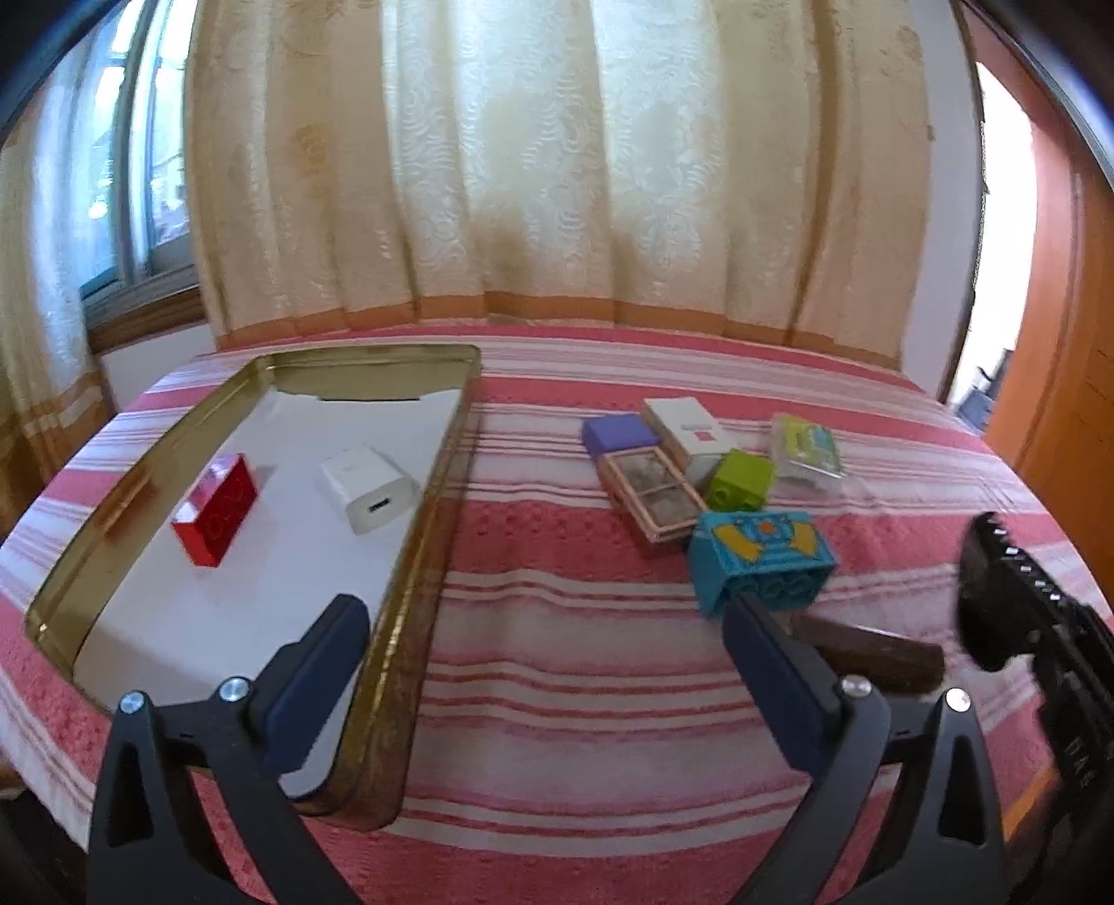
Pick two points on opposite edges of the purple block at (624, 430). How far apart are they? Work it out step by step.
True span ≈ 4.5 cm
Opposite edges: (582, 441), (648, 425)
Span in pixels = √((648 − 582)² + (441 − 425)²) = 68 px
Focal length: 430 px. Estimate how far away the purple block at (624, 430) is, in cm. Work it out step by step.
Distance = focal length × true span / span in pixels = 430 × 4.5 / 68 = 28.5 cm
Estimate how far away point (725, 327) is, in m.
0.52
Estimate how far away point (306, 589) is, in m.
0.17
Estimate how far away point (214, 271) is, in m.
0.41
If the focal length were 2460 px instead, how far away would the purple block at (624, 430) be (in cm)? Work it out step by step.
Distance = focal length × true span / span in pixels = 2460 × 4.5 / 68 = 162.8 cm
